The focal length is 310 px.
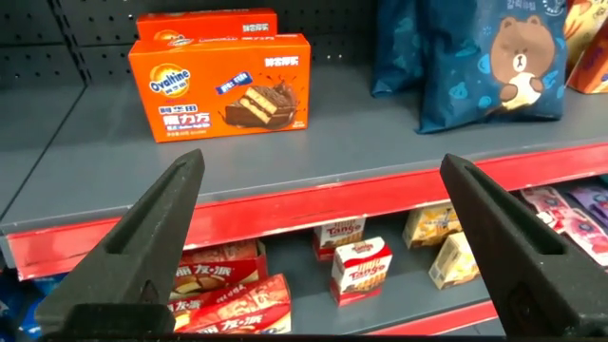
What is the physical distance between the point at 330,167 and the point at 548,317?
260mm

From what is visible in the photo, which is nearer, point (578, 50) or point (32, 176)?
point (32, 176)

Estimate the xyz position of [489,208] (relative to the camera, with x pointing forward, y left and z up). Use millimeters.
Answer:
(92, -55, -11)

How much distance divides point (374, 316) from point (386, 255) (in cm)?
14.0

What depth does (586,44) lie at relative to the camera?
1.663 feet

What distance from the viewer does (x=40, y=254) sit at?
10.16 inches

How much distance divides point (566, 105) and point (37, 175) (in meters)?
0.665

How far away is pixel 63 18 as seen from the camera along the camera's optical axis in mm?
406

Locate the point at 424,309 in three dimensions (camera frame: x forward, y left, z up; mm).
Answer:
(632, -245, -283)

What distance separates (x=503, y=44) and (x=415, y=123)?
0.124 m

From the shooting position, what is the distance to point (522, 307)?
79mm

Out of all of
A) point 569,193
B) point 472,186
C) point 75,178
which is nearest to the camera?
point 472,186

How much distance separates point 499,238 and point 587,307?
0.025m

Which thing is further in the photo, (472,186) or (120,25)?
(120,25)

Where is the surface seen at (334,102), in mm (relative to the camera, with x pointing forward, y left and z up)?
(447, -45, 98)

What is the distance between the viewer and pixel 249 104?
352 millimetres

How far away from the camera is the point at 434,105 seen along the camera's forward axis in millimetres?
369

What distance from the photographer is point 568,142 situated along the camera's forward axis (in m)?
0.370

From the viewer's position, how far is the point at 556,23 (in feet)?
1.167

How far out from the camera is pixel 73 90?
0.447m

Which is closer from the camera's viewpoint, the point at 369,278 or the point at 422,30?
the point at 422,30

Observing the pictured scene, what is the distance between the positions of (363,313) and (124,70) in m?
0.606

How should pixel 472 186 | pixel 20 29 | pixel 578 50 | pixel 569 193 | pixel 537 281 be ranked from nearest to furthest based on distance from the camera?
pixel 537 281
pixel 472 186
pixel 20 29
pixel 578 50
pixel 569 193
